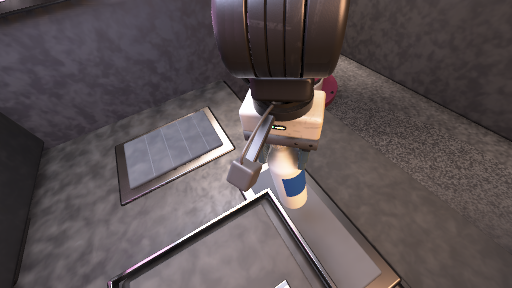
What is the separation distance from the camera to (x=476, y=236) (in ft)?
2.59

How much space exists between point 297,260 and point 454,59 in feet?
4.58

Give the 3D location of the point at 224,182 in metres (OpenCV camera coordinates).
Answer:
(-0.094, 0.115, 0.590)

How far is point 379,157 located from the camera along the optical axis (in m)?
1.06

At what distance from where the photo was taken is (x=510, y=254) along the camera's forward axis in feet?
2.43

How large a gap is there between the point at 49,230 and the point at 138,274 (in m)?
0.34

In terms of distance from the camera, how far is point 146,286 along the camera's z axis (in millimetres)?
414

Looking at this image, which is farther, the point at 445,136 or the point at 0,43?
the point at 445,136

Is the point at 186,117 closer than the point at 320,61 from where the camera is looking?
No

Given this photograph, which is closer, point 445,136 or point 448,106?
point 445,136

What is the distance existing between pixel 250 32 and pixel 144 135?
714 mm

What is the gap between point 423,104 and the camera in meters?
1.29

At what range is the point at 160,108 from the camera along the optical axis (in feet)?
2.79

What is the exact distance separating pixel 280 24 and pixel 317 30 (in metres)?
0.02

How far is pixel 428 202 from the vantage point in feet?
2.92

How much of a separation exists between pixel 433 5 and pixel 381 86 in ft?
1.64

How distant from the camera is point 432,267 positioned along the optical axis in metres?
0.74

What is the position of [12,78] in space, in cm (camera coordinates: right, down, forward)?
(-80.0, -21.5, 65.0)

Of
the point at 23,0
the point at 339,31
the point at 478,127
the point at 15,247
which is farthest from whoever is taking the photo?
the point at 478,127

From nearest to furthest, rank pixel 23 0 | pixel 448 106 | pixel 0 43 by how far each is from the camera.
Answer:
1. pixel 23 0
2. pixel 0 43
3. pixel 448 106

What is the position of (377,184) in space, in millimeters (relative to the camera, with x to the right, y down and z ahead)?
(593, 198, 967)

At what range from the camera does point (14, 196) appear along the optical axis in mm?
561

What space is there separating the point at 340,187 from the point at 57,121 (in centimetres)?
126.3
